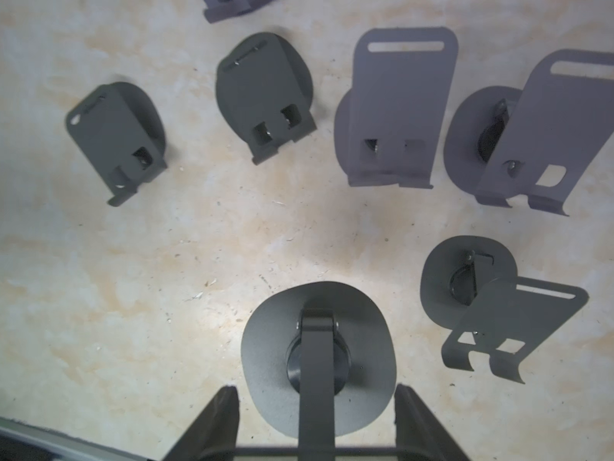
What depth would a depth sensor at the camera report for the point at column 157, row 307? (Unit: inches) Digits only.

10.6

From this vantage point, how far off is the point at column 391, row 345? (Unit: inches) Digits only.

5.0

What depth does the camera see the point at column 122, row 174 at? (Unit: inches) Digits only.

9.8

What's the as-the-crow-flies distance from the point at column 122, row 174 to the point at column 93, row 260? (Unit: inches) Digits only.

3.7

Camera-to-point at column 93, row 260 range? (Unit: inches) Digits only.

10.8

